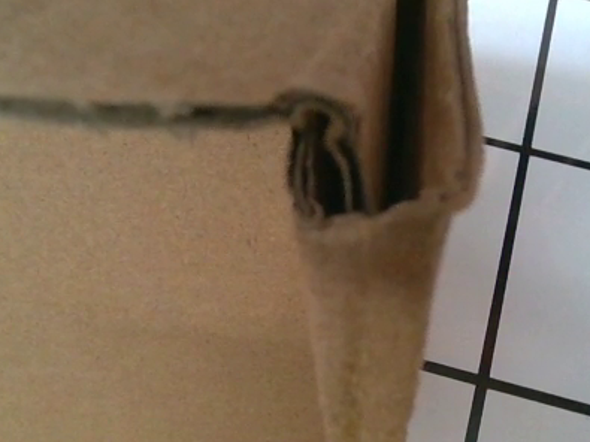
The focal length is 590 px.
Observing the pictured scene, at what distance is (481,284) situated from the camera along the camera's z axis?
0.677 feet

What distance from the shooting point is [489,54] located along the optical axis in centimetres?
26.3

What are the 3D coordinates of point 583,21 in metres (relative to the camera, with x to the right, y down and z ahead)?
(0.134, -0.093, 0.271)

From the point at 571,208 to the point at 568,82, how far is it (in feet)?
0.21

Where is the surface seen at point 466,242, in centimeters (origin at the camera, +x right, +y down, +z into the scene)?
(6.4, 0.8, 21.5)

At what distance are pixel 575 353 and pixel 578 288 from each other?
0.98 inches

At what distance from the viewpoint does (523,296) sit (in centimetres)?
20.3

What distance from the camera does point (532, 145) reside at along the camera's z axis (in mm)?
236

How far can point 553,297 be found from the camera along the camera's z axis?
0.662 feet

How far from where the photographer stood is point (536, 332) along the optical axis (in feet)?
0.64

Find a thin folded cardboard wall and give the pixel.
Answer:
(374, 365)

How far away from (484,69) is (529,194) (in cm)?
6.6

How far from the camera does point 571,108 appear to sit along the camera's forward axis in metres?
0.24

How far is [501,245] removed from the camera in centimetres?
21.4
